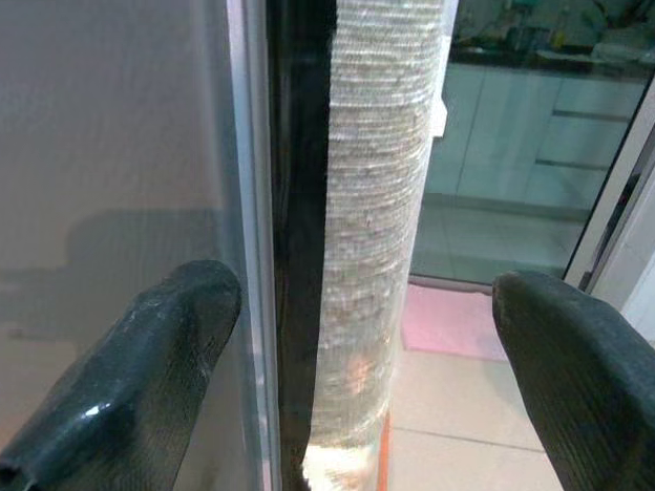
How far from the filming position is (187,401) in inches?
2.94

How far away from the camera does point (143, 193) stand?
10.5 centimetres

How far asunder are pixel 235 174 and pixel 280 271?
2.8 centimetres

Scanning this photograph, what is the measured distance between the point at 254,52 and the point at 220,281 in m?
0.048

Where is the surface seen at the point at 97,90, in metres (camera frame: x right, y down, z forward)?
(-0.053, -0.036, 0.096)

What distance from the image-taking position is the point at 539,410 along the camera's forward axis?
3.09 inches

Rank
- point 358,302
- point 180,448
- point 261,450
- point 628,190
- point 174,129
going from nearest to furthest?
1. point 180,448
2. point 174,129
3. point 358,302
4. point 261,450
5. point 628,190

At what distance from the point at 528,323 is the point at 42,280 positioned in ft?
0.431

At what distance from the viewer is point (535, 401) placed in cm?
7.9

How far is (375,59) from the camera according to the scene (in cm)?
8.6

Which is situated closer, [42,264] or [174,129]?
[174,129]

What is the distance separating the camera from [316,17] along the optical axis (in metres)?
0.080

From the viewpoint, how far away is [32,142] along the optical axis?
107 millimetres

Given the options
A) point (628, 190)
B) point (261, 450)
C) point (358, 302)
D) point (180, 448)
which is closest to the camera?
point (180, 448)

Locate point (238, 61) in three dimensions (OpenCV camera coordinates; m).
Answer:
(-0.018, -0.038, 0.087)

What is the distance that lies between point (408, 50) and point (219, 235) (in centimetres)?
6.2

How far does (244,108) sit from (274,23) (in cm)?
1.8

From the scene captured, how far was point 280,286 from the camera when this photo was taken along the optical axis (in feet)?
0.381

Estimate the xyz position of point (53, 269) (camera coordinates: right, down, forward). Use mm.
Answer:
(-79, 7, 121)

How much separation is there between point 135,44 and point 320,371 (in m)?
0.101

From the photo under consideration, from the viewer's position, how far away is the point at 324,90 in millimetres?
86

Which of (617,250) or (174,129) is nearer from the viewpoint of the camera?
(174,129)

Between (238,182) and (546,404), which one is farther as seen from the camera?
(238,182)
